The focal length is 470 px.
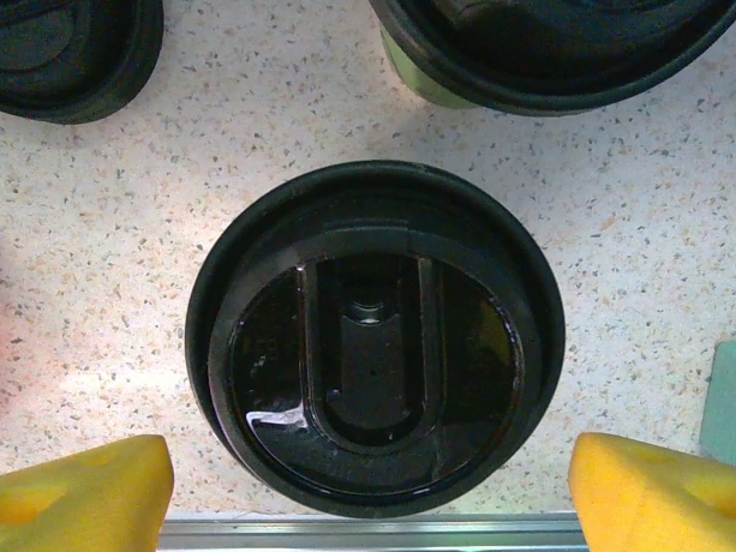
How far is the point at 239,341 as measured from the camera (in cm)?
9.6

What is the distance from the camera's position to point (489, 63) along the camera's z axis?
0.316ft

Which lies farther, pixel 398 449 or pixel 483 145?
pixel 483 145

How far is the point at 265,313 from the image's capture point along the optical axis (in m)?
0.094

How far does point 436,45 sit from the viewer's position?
0.095 m

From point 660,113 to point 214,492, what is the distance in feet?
0.924

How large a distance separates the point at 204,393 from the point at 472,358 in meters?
0.061

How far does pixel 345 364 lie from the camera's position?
0.317 feet

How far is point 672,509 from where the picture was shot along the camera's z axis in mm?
64

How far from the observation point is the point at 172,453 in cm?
23.7

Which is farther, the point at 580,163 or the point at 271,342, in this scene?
the point at 580,163

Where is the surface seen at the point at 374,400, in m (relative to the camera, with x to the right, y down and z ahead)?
(0.001, 0.026, 0.099)

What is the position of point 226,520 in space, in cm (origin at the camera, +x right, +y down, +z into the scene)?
(-7.6, 13.1, 24.7)

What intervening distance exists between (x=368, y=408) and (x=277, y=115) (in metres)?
0.147

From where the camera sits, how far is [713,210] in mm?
216

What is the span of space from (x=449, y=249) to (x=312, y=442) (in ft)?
0.170

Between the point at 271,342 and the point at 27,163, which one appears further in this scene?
the point at 27,163
